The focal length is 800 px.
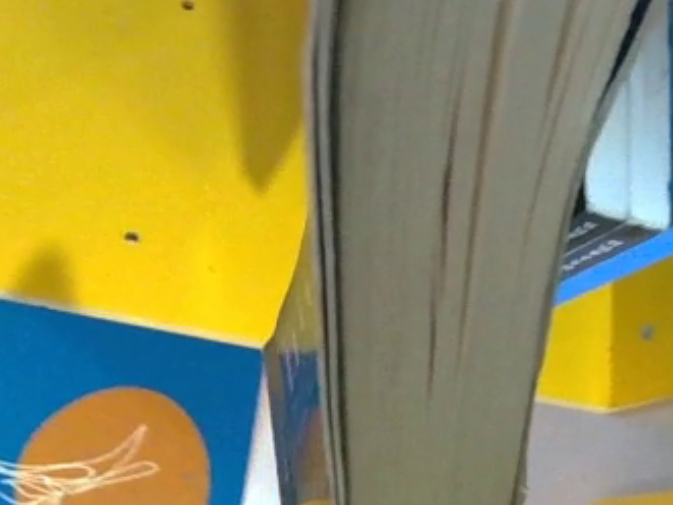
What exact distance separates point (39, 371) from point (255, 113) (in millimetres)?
406

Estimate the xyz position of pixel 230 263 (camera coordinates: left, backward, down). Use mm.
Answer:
(48, -378, 5)

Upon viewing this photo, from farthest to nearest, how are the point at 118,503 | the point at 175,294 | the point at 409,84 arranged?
the point at 118,503, the point at 175,294, the point at 409,84

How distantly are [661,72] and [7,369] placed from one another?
625 millimetres

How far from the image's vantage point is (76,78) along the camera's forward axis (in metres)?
0.38

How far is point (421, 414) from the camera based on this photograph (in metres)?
0.06

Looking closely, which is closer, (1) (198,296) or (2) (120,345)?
(1) (198,296)

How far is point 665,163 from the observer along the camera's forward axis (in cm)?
20.1

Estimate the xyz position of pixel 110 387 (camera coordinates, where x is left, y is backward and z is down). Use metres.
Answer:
(0.196, -0.715, 0.118)

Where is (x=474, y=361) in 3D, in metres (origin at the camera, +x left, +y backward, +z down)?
(-0.011, -0.060, 0.008)

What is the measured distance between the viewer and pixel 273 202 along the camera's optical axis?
392 millimetres

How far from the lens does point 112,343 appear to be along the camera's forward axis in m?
0.73

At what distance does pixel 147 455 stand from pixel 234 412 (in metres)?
0.08

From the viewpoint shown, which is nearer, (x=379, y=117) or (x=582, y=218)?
(x=379, y=117)

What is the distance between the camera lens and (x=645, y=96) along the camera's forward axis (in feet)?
0.68

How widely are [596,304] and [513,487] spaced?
1.283 feet

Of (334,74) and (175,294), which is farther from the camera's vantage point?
(175,294)

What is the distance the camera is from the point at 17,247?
352 mm

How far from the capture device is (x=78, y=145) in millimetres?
372

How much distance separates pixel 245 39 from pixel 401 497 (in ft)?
1.24

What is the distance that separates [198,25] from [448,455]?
37.8 centimetres

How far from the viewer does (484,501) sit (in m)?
0.06

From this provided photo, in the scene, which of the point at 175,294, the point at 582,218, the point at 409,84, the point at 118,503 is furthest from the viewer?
the point at 118,503
